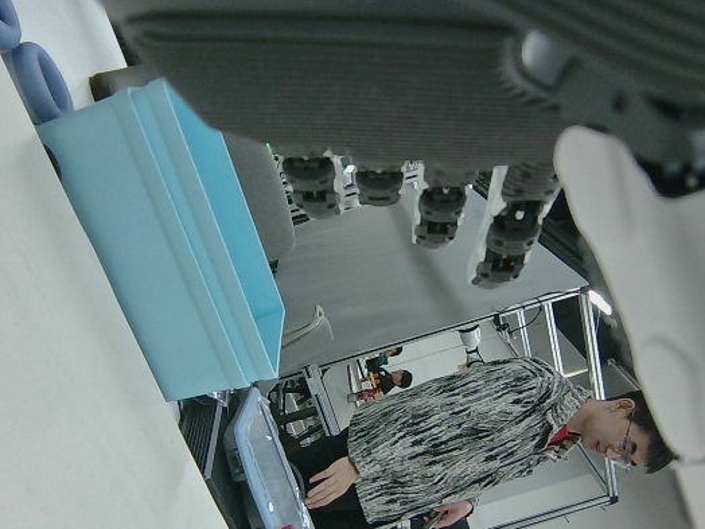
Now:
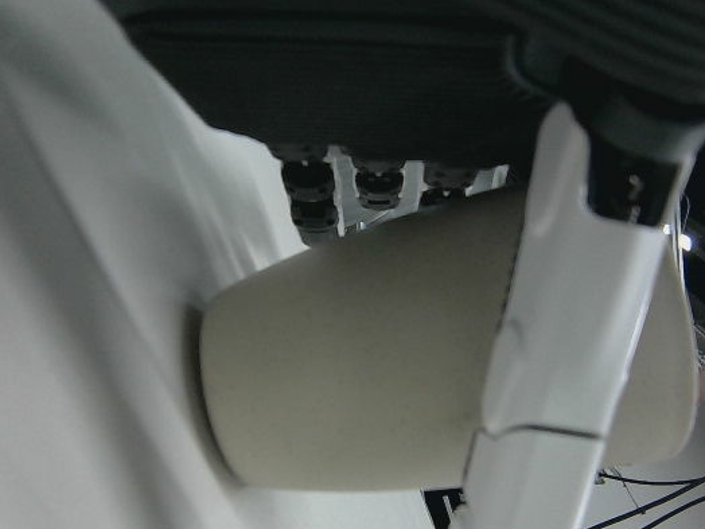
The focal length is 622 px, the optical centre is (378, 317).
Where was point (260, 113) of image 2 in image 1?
on the gripper
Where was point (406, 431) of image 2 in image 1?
out of view
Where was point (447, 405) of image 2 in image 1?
out of view
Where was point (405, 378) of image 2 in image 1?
out of view
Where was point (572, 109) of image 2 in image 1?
on the gripper
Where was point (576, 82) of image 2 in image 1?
on the gripper
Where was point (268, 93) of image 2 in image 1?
on the gripper
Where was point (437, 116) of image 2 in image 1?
on the gripper
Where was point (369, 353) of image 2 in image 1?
out of view
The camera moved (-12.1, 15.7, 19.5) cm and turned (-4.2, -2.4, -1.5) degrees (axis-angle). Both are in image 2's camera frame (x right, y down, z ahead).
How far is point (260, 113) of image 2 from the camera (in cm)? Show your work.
In image 1: it moves with the camera, so can't triangulate
Depth by eye: about 9.1 cm
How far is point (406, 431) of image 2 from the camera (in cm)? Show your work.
In image 1: out of view, so can't triangulate
Depth by eye: about 11.9 cm
